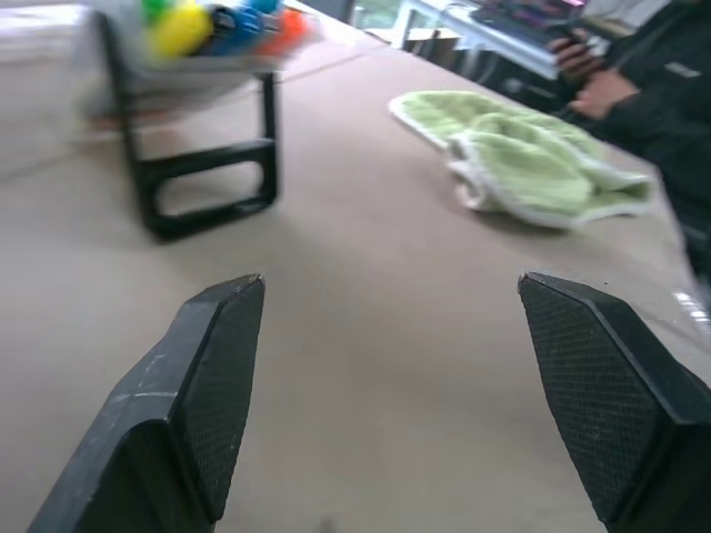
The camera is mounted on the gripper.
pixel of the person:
(632, 78)
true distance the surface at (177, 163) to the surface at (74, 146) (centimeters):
8.9
